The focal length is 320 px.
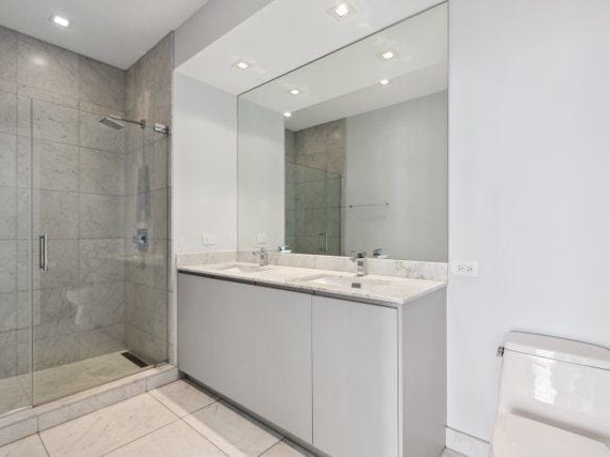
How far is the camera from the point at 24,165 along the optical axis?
245cm

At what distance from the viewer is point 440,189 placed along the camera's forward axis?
181cm

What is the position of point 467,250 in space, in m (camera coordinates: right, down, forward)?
(0.83, 0.12, 1.64)

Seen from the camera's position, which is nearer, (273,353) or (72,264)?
(273,353)

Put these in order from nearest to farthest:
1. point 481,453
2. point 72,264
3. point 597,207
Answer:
point 597,207 → point 481,453 → point 72,264

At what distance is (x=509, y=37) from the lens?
5.05 feet

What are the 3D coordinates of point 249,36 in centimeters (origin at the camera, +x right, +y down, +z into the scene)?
(-37, -128, 210)

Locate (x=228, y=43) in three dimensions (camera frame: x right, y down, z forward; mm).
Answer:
(-529, -1281, 2170)

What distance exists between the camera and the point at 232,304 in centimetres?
201

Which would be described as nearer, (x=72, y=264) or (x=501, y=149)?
(x=501, y=149)

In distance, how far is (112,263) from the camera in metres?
2.66

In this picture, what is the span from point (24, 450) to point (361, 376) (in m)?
1.86

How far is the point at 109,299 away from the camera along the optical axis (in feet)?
8.81

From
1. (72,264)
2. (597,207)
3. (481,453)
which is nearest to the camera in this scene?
(597,207)

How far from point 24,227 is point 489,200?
3.24 m

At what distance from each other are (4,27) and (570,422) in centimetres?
423

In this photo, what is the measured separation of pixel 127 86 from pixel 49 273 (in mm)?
1957

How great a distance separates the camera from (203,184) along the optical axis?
2648mm

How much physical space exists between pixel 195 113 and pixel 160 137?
0.35 metres

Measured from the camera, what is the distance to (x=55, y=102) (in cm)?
269

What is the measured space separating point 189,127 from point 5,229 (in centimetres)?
159

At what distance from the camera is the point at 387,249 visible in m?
2.04

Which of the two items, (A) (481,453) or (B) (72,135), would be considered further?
(B) (72,135)
